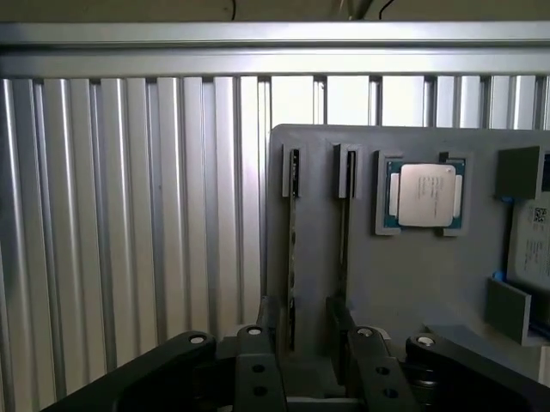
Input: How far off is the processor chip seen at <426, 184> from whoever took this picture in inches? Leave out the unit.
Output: 8.9
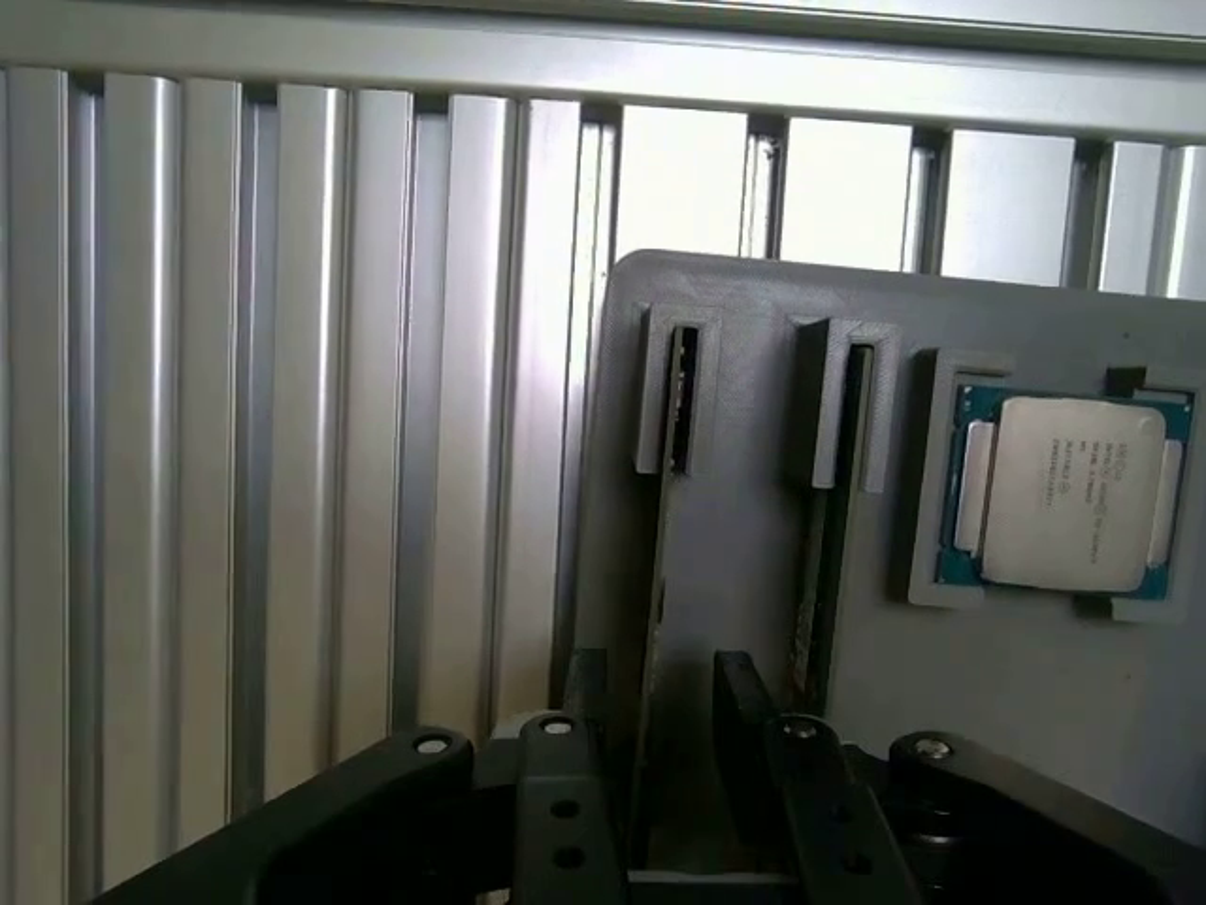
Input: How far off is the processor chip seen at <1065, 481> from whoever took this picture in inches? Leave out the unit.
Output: 6.4
